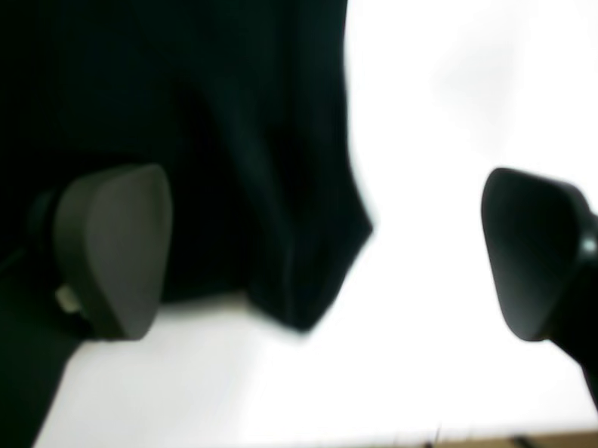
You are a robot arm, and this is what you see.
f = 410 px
what is distance between the surface at 359,397 and the surface at 319,363
(in centimetres)
3.4
From the camera's point of view, which is nearer: the surface at 352,422 or the surface at 271,223?
surface at 271,223
How far does the camera sit from the surface at 325,205? (in centimetres)
19.7
Figure out the depth difference between the surface at 512,357 and the closer surface at 469,96
(in centimetres)
3.5
In this picture, how far from the camera is the surface at 359,397? (in centimetres)
23.1
Any idea how far the surface at 512,357 is from the surface at 325,205? (in centimetres)
15.8
